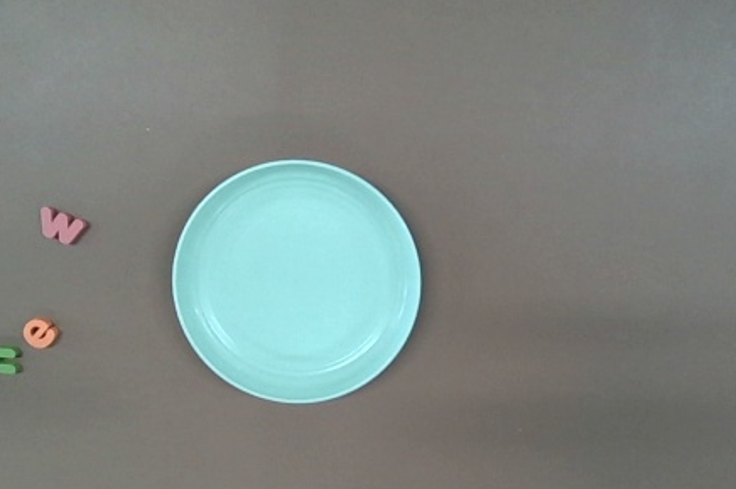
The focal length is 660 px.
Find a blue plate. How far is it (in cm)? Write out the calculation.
Position in the image: (296, 279)
Edges: (173, 281), (419, 281)
Apparent size = 419 - 173 = 246 px
Actual size ≈ 19.7 cm
Distance from the camera = focal length * actual size / apparent size = 660 * 19.7 / 246 = 52.9 cm
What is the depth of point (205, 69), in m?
0.509
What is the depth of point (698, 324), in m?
0.551
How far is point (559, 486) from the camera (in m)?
0.589
